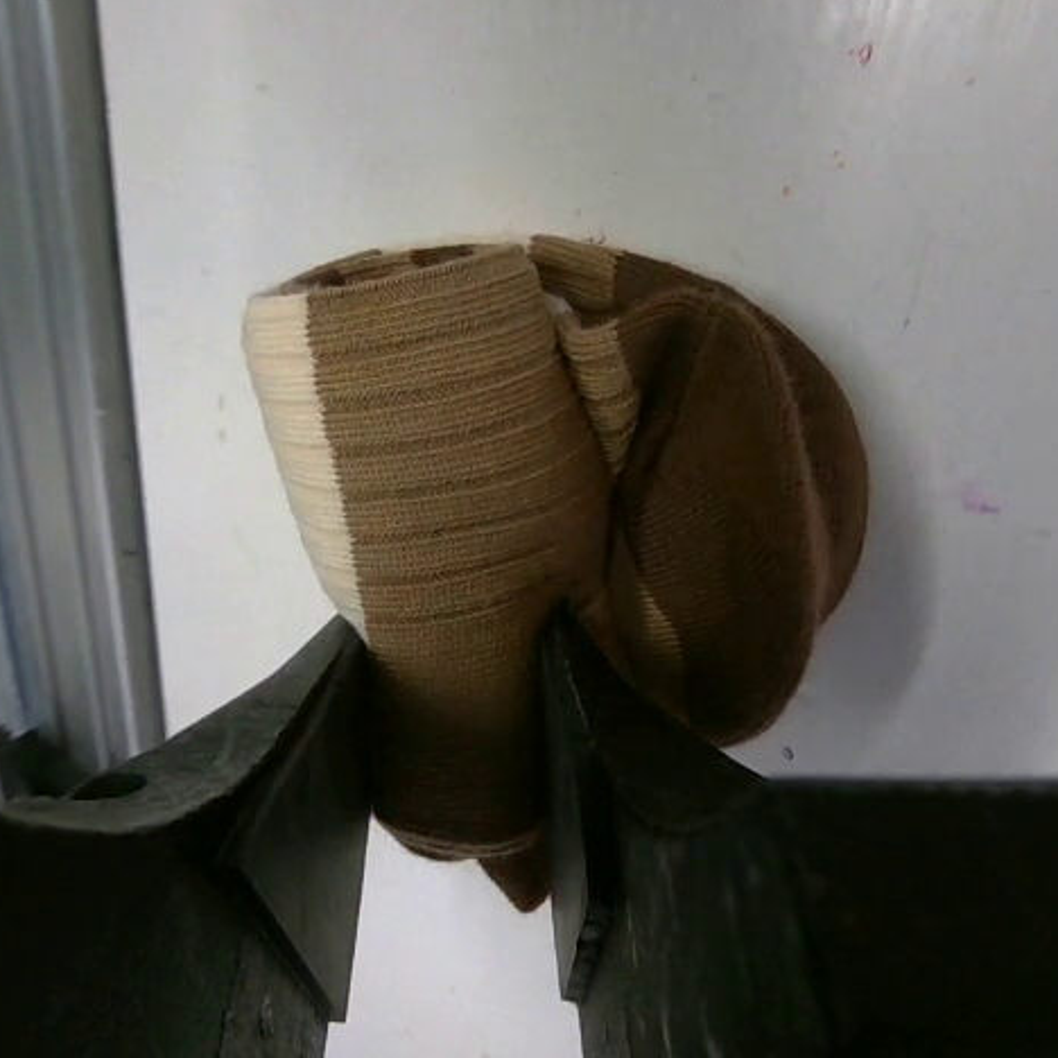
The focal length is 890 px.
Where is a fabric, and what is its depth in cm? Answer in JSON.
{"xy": [514, 430], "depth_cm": 11.6}
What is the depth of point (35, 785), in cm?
31.0
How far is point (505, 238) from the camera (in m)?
0.144
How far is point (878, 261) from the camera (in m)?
0.113
